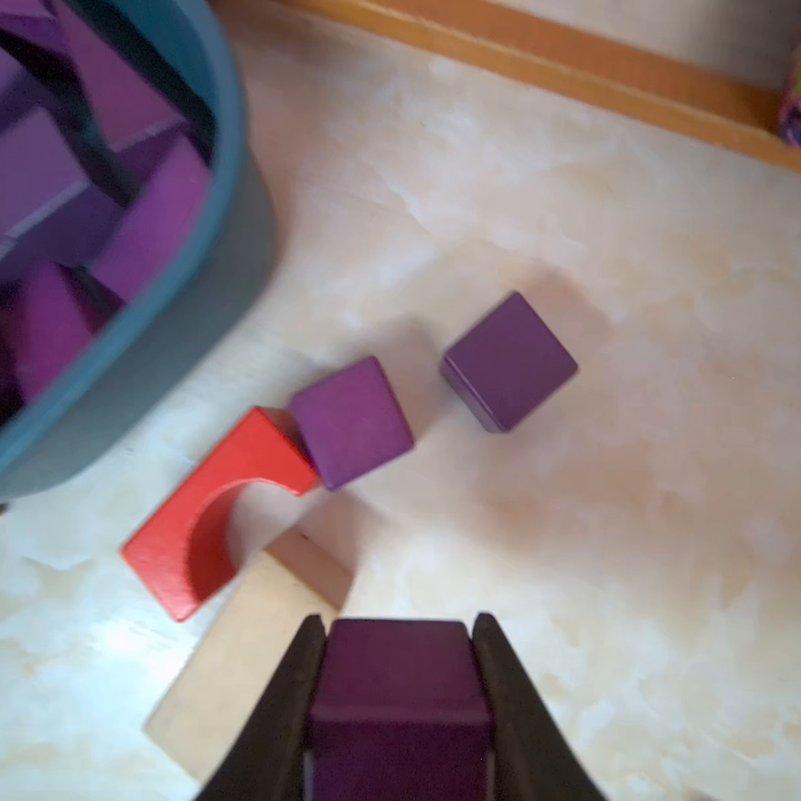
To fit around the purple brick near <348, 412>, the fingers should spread 1.1 inches.
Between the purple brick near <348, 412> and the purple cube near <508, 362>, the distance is 1.9 inches.
